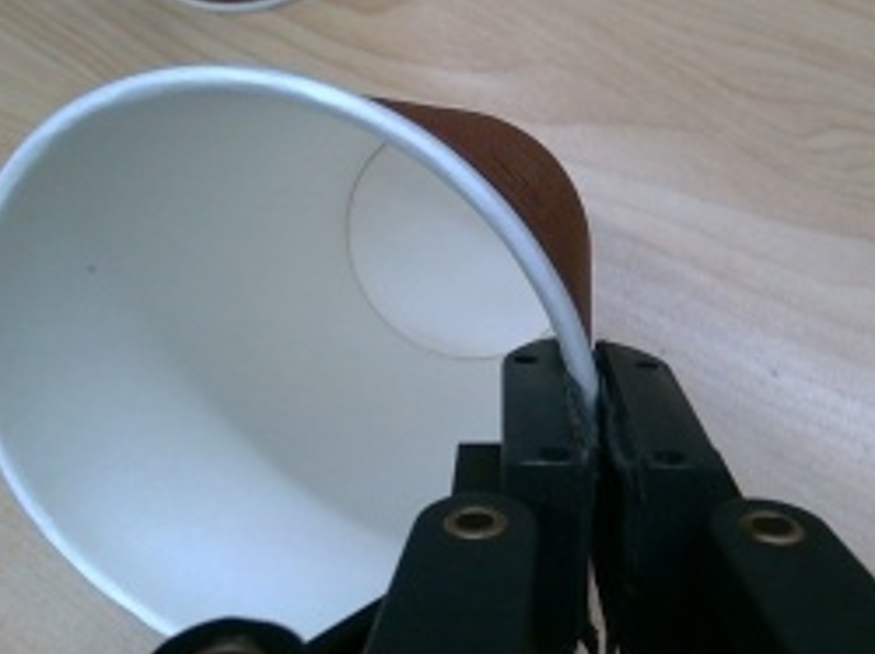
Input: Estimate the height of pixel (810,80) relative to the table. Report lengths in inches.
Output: It's 0.0 inches up.
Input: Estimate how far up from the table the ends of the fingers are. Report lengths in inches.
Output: The tips are 4.2 inches up.
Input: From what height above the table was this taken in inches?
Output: It's 8.5 inches up.
